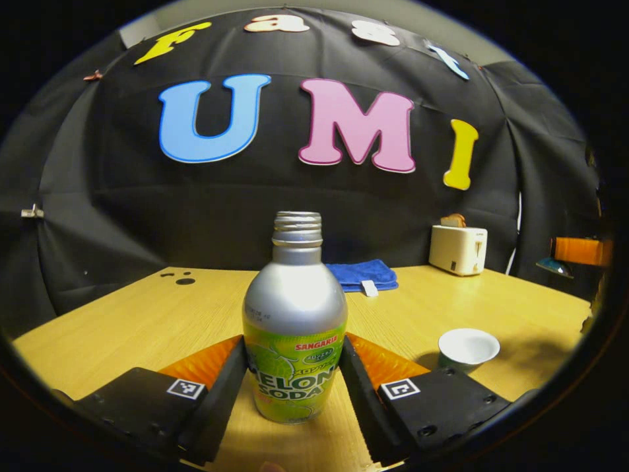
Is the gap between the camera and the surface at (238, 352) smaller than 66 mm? No
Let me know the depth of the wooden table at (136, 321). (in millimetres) The depth is 224 mm.
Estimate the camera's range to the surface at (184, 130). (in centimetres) About 41.1 cm from the camera.
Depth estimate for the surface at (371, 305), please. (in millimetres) Maybe 379 mm.
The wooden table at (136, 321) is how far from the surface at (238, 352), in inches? ~11.1 in
